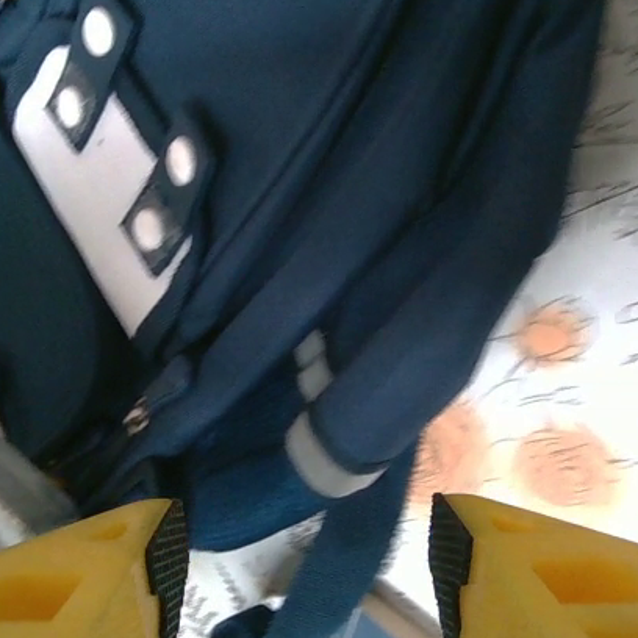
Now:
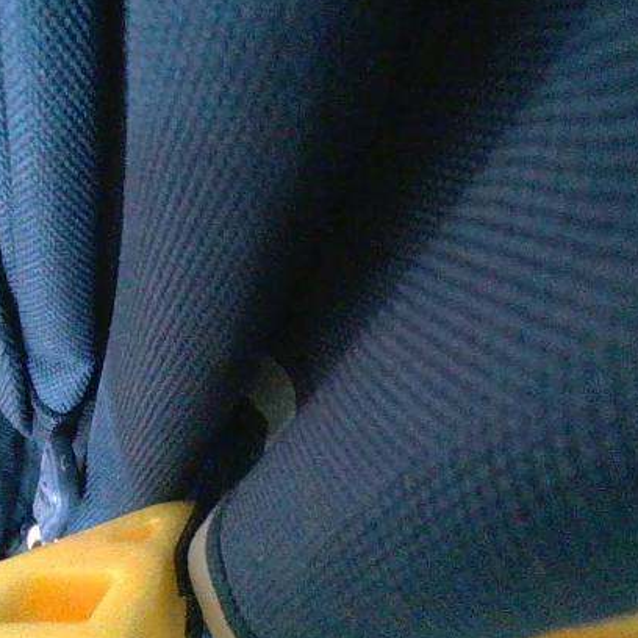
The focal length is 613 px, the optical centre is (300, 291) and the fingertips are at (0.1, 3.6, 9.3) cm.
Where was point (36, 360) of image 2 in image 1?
[189, 313]
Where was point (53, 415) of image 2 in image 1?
[183, 342]
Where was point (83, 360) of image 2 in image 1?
[215, 316]
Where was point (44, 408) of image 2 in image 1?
[180, 338]
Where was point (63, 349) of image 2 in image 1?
[209, 309]
